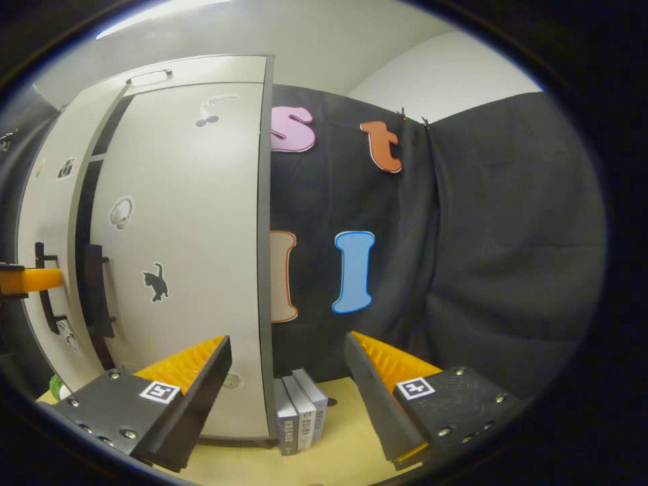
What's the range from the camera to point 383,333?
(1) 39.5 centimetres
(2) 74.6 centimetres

2

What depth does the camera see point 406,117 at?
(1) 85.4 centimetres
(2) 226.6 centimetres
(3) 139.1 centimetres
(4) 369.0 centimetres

1

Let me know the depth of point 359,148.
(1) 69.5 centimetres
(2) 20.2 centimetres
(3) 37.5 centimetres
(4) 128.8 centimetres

1

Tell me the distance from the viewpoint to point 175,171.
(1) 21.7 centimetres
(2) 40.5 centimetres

1

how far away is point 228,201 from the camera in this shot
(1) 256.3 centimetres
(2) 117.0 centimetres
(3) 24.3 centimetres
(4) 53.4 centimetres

3

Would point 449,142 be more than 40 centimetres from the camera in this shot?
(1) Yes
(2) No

1

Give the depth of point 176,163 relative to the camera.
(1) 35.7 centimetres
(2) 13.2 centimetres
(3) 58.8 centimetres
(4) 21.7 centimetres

4

